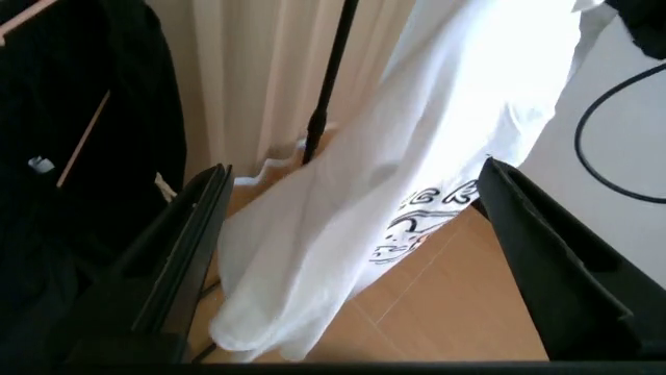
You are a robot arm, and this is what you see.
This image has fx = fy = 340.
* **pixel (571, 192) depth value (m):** 1.25
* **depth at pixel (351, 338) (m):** 1.20
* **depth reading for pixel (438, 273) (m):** 1.41
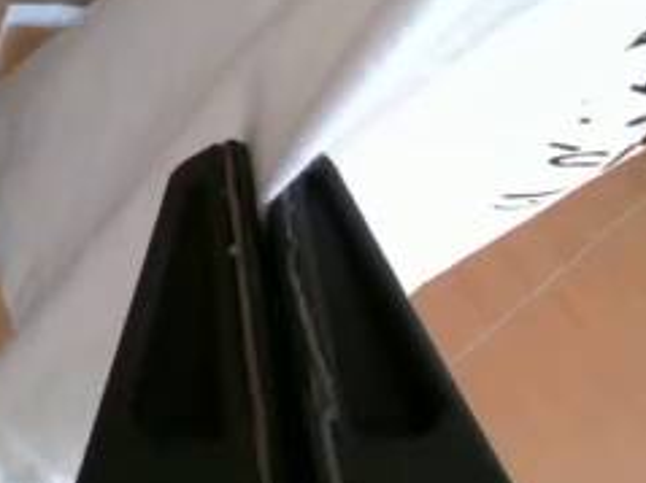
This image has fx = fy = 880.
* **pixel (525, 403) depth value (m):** 1.35
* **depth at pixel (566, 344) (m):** 1.41
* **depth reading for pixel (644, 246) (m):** 1.53
